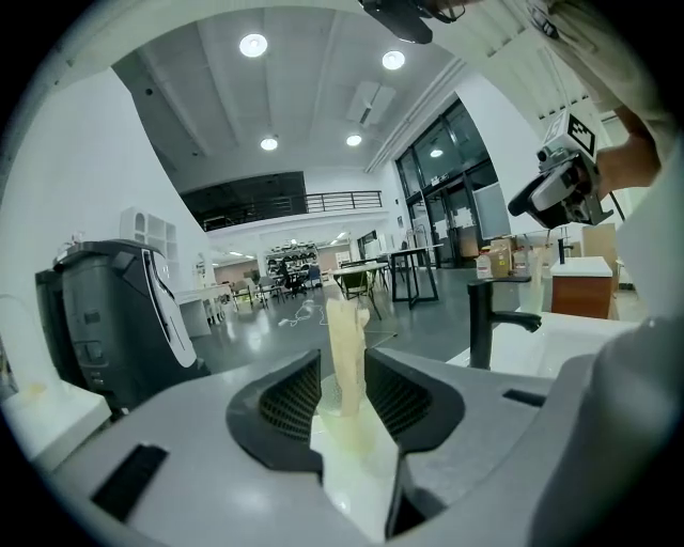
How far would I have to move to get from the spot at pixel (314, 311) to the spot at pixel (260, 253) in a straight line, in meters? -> Around 3.931 m.
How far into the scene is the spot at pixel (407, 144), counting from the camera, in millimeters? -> The spot at pixel (407, 144) sits about 4633 mm away.
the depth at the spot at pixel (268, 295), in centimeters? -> 544.4 cm, roughly.
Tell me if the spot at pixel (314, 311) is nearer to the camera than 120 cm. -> Nope.
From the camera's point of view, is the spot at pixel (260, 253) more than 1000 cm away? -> Nope.
